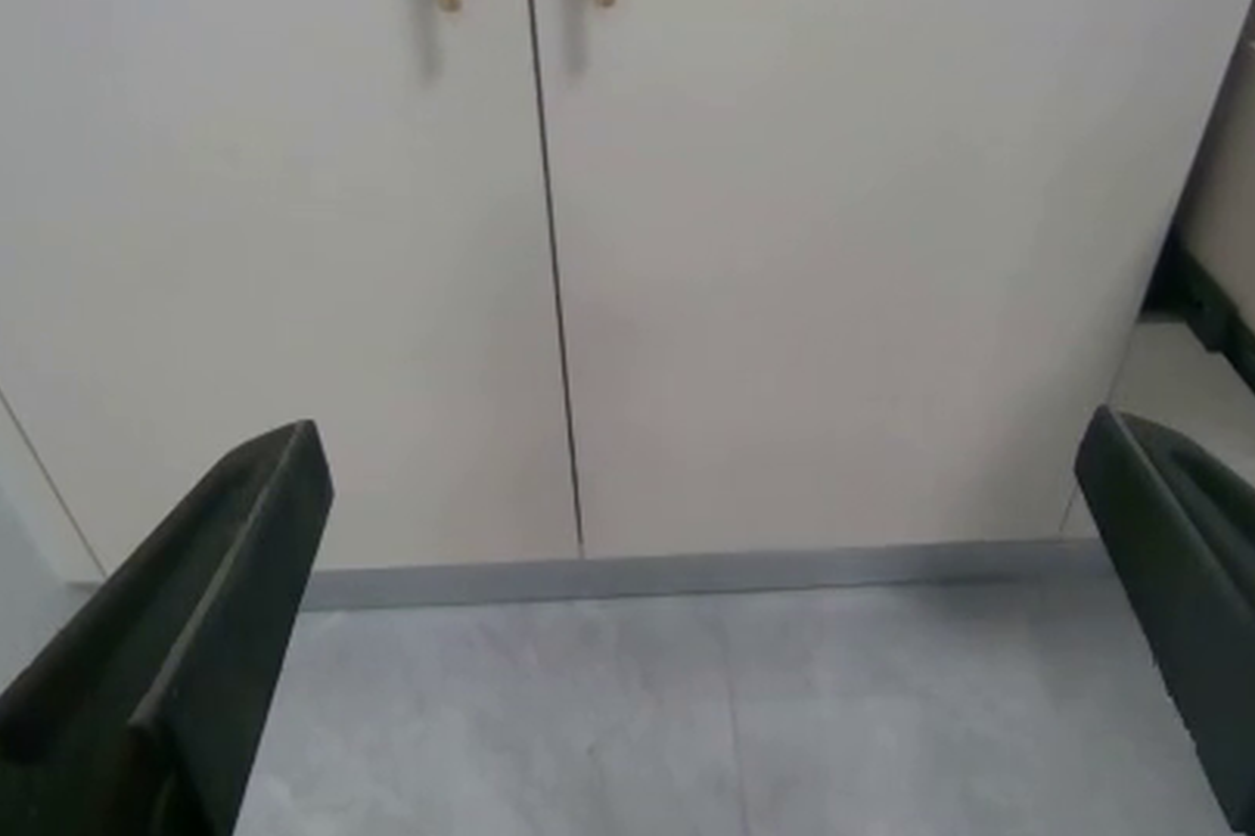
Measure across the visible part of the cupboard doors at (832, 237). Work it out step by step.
Real size ≈ 41.4 cm
Endpoints: (557, 237), (1160, 237)
Size in pixels = 1160 − 557 = 603 px
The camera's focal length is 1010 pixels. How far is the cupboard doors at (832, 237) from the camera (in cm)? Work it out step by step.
Depth = focal length × real size ÷ size in pixels = 1010 × 41.4 ÷ 603 = 69.3 cm
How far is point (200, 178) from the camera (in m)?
0.614
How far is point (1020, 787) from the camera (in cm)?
85.8
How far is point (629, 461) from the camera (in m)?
0.811
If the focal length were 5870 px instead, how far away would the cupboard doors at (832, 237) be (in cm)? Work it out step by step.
Depth = focal length × real size ÷ size in pixels = 5870 × 41.4 ÷ 603 = 403.0 cm
